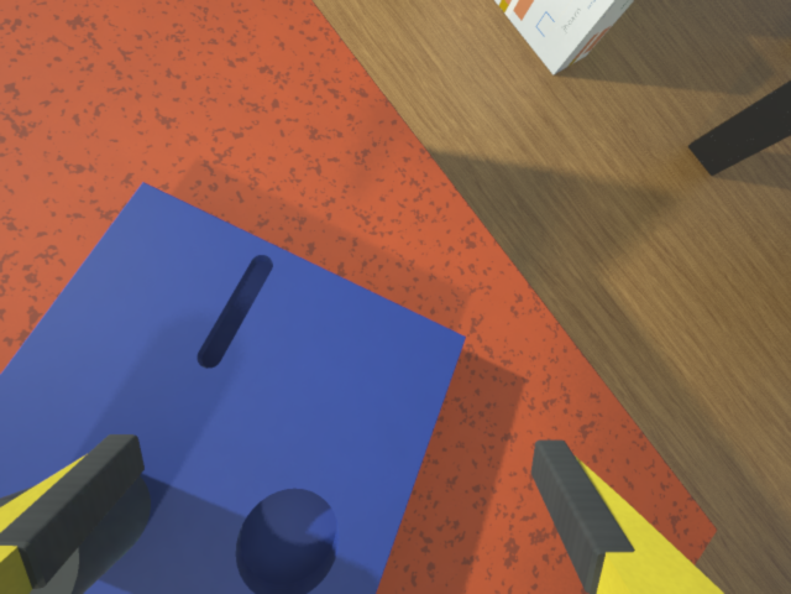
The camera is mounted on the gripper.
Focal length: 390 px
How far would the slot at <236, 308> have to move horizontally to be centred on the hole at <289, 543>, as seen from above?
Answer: 4 in.
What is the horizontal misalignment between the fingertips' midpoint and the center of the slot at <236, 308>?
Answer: 2 in.
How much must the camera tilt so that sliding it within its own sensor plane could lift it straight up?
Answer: 70 degrees.
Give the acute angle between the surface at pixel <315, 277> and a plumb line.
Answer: 90 degrees.
